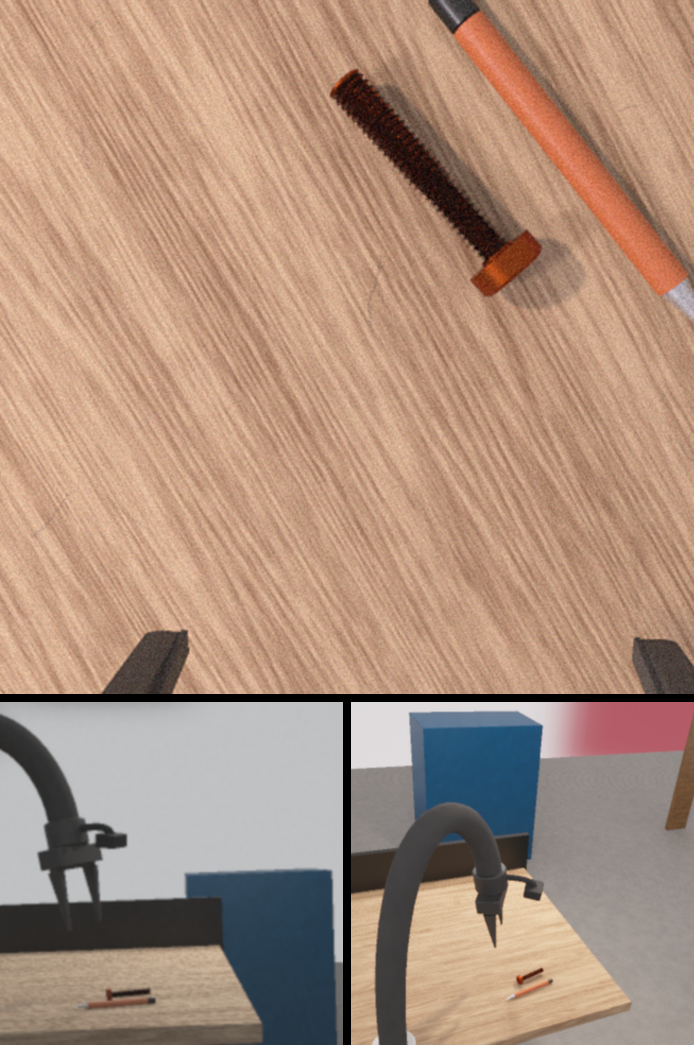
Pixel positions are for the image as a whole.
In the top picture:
Comparing how far the spot at 654,118 and the spot at 126,640 are from the camera, the farther is the spot at 126,640.
The camera is separated from the bolt @ 435,184 by 24.3 cm.
The camera sees the spot at 600,522 at a depth of 26.4 cm.
From the viewpoint of this photo, the pen @ 571,155 is 23.9 cm away.
The camera depth at the spot at 455,373 is 26.5 cm.
